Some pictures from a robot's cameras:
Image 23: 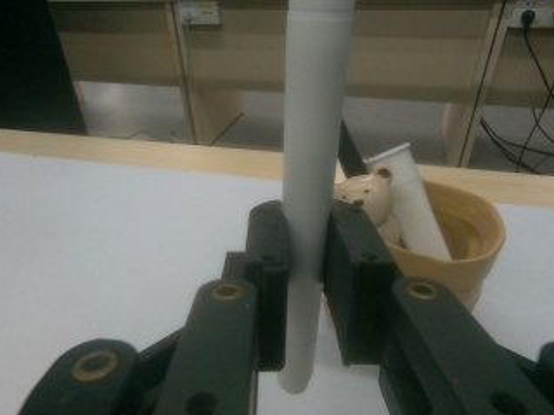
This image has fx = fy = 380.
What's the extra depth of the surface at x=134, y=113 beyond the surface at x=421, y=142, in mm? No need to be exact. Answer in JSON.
{"result_mm": 472}
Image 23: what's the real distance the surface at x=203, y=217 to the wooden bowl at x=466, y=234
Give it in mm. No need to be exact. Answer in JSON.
{"result_mm": 207}
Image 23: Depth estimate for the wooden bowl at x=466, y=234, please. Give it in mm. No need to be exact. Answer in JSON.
{"result_mm": 210}
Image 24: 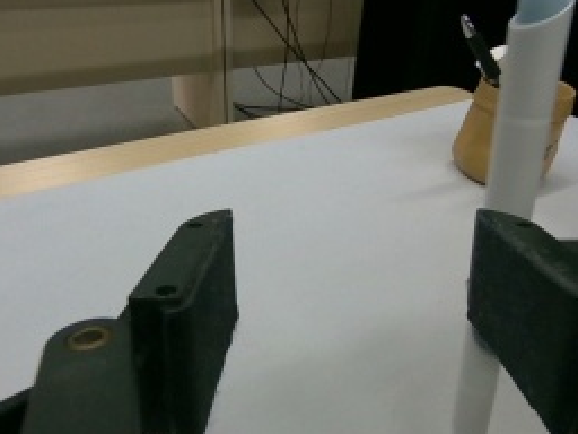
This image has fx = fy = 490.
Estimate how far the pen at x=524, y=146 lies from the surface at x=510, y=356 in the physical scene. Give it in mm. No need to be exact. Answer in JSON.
{"result_mm": 57}
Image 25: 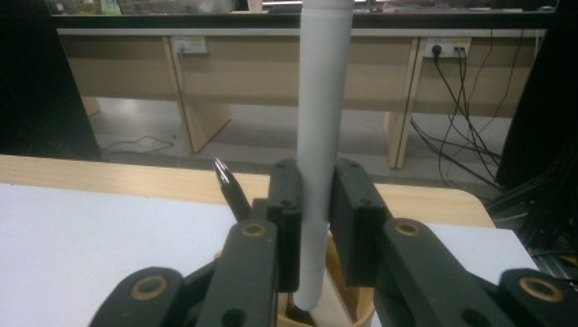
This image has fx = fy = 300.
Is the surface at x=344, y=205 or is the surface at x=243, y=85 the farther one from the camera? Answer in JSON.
{"result": "surface at x=243, y=85"}
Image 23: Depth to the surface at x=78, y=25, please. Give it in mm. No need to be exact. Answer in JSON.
{"result_mm": 1672}
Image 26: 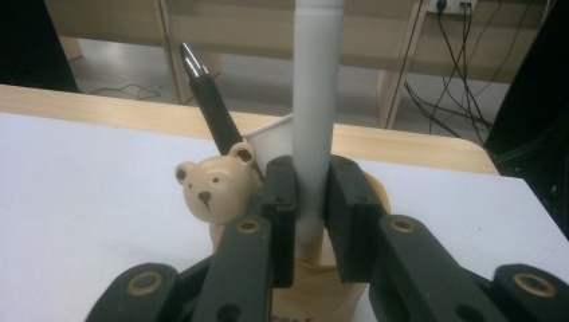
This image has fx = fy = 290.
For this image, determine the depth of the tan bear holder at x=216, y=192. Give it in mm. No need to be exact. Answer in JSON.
{"result_mm": 100}
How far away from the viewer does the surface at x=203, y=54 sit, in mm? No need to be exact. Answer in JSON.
{"result_mm": 1840}
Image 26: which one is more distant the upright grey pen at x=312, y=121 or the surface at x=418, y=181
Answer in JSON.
{"result": "surface at x=418, y=181"}
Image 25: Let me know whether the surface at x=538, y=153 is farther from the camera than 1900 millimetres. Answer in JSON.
{"result": false}
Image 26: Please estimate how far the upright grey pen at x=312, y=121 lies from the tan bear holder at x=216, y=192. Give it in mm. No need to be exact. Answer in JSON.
{"result_mm": 42}
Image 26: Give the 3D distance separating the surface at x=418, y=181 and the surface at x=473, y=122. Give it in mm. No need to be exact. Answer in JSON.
{"result_mm": 1713}
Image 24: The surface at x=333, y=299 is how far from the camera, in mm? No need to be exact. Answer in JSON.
{"result_mm": 287}
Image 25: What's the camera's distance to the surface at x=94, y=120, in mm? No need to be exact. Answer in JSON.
{"result_mm": 2381}
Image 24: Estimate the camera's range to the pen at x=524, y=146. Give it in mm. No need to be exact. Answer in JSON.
{"result_mm": 120}
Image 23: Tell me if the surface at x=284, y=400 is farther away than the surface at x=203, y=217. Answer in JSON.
{"result": false}
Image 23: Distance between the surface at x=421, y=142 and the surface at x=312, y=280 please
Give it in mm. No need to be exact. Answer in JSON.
{"result_mm": 2014}
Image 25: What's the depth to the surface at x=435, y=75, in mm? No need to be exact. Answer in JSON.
{"result_mm": 1356}
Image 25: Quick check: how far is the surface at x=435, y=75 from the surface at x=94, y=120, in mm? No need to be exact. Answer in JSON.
{"result_mm": 2468}
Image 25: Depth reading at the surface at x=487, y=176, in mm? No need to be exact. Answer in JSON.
{"result_mm": 1574}
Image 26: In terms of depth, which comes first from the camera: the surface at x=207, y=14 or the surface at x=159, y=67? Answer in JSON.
{"result": "surface at x=207, y=14"}
